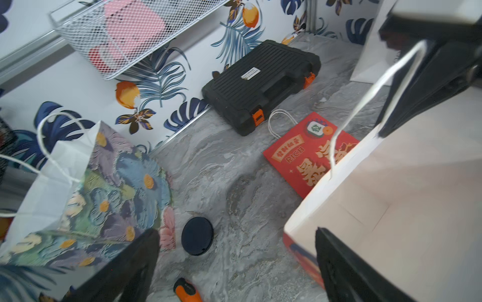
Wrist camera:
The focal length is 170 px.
(1) How far to go forward till I'm level with the orange-handled screwdriver located at (184, 290)?
Solution: ~0.124m
(2) How far to go forward till I'm level with the red paper located at (297, 154)?
Solution: ~0.341m
(3) The red paper located at (297, 154) left of the gripper?
Solution: No
(4) How much lateral travel brings the tool tip in line with the orange-handled screwdriver located at (184, 290)?
Solution: Left 0.111m
